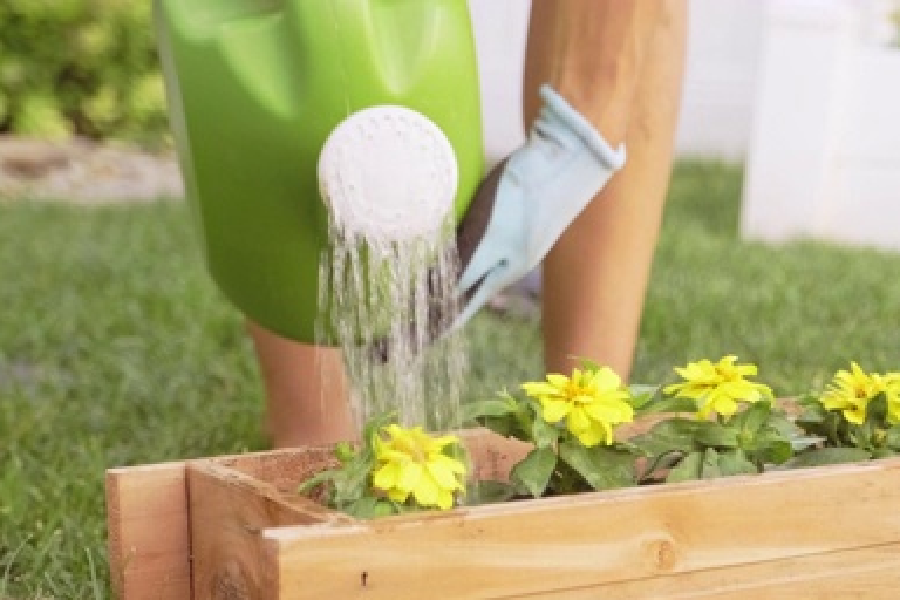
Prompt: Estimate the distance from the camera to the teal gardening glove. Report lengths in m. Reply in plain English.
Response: About 2.00 metres from the camera.

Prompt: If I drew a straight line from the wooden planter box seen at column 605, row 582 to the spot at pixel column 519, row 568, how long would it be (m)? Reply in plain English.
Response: The distance is about 0.05 metres.

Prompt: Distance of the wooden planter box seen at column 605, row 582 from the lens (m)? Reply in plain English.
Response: Roughly 1.72 metres.

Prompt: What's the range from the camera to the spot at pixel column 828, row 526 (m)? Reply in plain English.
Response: 1.80 metres from the camera.

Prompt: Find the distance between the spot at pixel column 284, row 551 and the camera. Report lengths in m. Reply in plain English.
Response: Estimated at 1.62 metres.

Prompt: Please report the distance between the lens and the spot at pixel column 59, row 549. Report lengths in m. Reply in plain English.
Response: 2.10 metres or so.

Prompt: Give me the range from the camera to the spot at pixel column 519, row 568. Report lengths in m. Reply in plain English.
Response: Approximately 1.69 metres.

